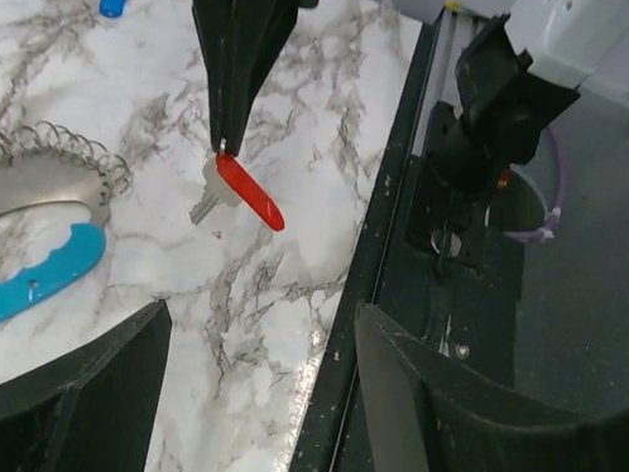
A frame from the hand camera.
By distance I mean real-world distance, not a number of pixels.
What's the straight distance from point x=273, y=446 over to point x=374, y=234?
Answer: roughly 20.2 cm
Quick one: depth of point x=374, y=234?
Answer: Looks like 43.9 cm.
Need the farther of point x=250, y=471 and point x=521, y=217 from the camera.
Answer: The more distant is point x=521, y=217.
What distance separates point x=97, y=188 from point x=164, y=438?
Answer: The distance is about 19.4 cm.
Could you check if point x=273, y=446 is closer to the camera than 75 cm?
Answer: Yes
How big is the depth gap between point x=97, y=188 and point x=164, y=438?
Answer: Point x=97, y=188 is farther by 7.6 cm.
